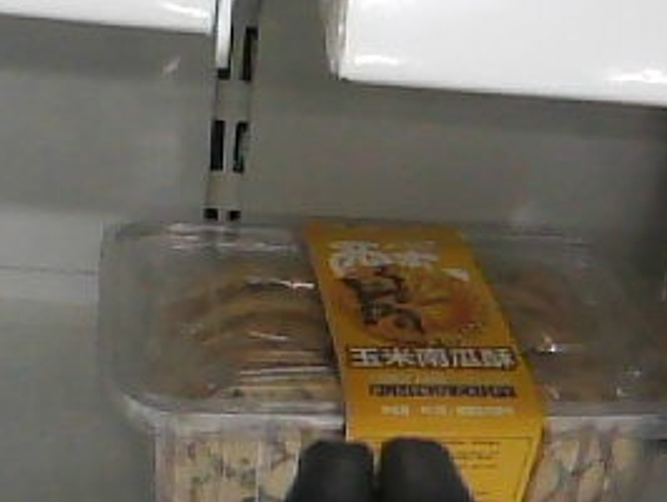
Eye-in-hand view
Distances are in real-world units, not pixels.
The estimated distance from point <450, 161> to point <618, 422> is 8 inches.
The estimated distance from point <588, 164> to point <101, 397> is 11 inches.
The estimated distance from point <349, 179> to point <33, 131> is 6 inches.
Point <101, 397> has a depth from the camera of 23 inches.
